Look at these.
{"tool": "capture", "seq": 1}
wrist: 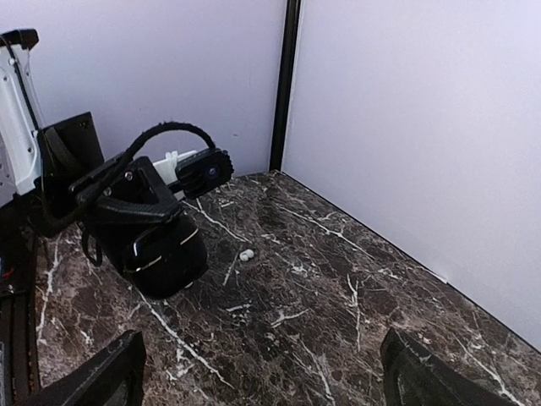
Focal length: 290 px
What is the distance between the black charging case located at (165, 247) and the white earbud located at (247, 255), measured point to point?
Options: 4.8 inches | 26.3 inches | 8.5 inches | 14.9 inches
14.9 inches
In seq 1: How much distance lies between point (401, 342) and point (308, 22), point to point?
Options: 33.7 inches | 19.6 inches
33.7 inches
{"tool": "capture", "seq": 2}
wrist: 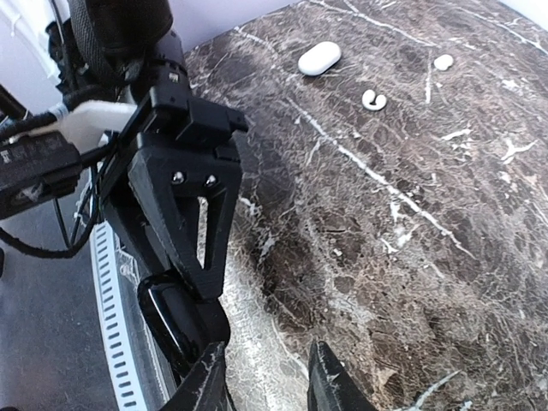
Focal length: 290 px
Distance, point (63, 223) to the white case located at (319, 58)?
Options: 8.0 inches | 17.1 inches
17.1 inches
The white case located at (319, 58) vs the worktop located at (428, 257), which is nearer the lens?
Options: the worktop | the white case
the worktop
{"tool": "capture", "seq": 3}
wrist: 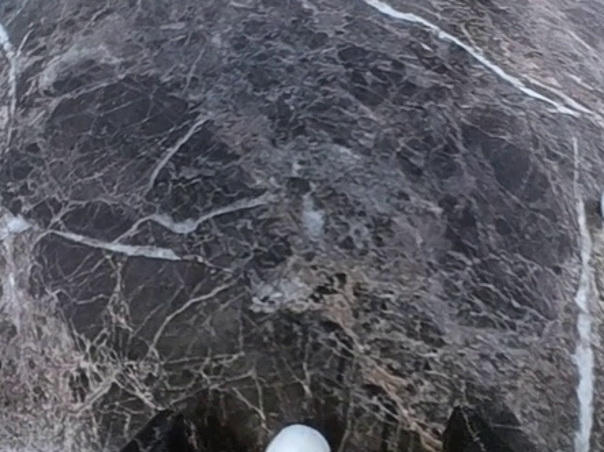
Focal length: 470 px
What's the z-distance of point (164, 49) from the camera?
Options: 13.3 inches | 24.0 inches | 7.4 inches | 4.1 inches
7.4 inches
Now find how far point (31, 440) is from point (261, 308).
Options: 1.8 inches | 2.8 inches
2.8 inches
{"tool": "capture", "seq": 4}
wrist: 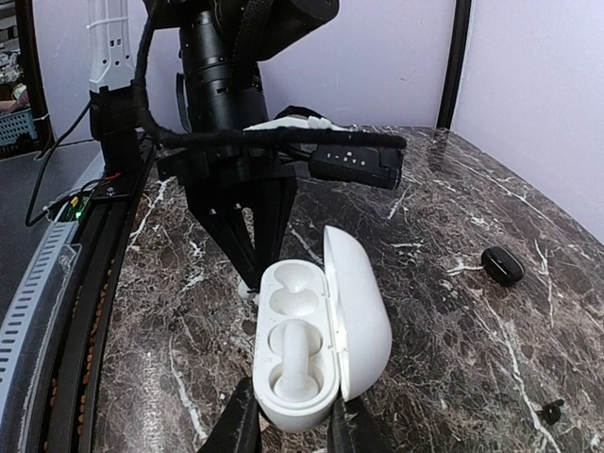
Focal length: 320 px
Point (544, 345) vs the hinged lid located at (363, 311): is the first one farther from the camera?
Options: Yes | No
Yes
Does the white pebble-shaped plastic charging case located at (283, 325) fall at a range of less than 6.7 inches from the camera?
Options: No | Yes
Yes
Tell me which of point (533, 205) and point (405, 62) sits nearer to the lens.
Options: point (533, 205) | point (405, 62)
point (533, 205)
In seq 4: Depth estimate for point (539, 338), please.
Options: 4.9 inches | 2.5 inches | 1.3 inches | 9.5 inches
9.5 inches
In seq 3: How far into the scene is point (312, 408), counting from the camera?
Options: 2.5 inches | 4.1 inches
4.1 inches
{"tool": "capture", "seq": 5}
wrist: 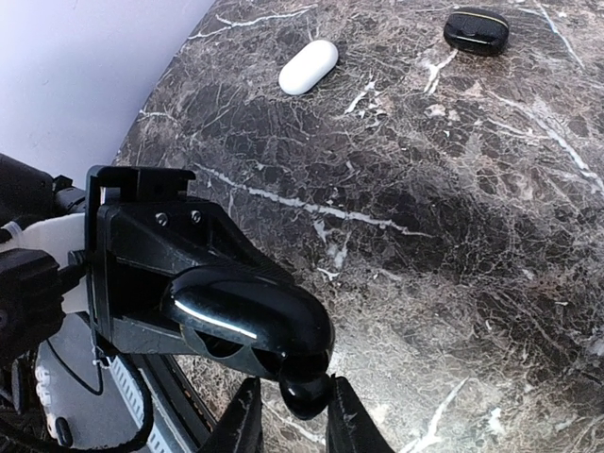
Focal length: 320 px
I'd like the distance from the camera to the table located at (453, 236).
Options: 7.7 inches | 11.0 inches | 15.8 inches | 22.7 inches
7.7 inches
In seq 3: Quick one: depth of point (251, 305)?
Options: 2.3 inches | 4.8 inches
4.8 inches
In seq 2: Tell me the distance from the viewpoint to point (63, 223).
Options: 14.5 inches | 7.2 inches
14.5 inches
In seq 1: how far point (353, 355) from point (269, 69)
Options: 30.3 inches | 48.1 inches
30.3 inches
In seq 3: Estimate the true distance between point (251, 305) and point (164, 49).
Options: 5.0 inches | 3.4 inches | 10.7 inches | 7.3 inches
5.0 inches
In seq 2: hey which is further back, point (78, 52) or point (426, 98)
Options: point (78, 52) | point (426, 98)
point (426, 98)
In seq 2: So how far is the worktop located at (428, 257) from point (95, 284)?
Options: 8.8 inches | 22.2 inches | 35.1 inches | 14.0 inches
14.0 inches
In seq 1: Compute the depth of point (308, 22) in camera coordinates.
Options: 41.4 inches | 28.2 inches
28.2 inches
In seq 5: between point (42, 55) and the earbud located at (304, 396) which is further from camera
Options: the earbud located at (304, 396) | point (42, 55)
point (42, 55)
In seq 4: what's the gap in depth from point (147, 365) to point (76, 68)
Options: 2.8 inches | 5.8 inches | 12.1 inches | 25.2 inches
12.1 inches
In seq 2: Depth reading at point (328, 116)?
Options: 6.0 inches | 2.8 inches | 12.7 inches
12.7 inches
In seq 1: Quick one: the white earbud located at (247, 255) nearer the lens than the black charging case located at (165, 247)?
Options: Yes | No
No
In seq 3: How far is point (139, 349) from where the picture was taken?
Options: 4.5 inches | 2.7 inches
4.5 inches
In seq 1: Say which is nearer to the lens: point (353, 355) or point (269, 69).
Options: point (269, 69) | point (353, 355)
point (353, 355)
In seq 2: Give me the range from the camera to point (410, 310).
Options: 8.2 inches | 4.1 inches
8.2 inches
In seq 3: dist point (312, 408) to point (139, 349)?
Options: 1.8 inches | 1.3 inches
1.8 inches
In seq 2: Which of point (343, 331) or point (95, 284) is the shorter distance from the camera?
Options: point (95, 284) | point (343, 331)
point (343, 331)
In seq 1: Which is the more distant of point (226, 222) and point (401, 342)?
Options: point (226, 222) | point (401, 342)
point (226, 222)
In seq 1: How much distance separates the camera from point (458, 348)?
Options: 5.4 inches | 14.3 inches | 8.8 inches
14.3 inches
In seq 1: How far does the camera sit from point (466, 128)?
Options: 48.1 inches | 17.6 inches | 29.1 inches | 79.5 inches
17.6 inches
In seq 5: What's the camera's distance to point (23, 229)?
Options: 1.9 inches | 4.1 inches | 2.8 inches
4.1 inches
